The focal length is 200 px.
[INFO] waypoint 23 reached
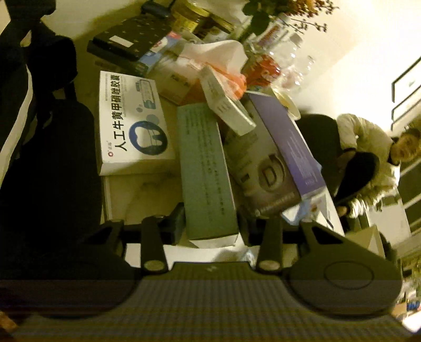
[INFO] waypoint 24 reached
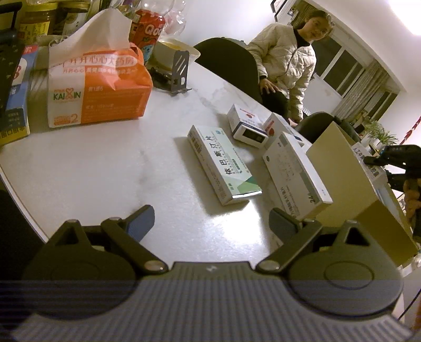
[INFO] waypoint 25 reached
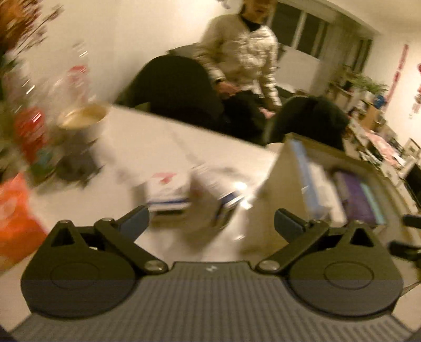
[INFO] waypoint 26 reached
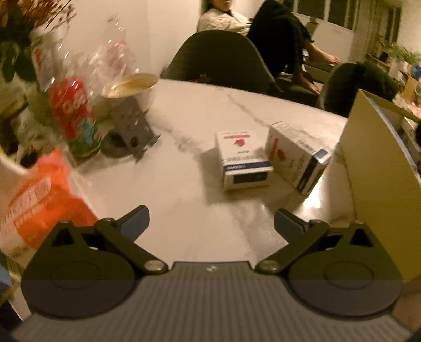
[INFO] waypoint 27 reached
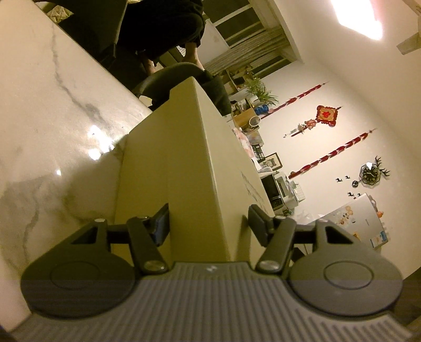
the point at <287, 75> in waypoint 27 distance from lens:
144in
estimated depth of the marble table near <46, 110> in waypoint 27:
7in
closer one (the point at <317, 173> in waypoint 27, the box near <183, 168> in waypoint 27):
the box near <183, 168> in waypoint 27
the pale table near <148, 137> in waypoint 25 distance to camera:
17in
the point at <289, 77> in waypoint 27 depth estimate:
142in
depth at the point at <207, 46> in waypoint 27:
162in
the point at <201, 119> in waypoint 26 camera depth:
14in
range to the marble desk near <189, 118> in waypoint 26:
14in
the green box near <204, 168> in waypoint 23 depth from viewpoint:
6in
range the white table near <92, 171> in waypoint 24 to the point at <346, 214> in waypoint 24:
12in
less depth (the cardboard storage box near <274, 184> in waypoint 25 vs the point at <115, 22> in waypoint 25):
the cardboard storage box near <274, 184> in waypoint 25
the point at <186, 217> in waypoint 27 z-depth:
5in
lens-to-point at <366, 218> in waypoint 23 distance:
92in
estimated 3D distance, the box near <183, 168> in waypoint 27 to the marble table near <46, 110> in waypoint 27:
8in
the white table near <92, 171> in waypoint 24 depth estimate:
6in
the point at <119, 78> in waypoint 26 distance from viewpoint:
14in
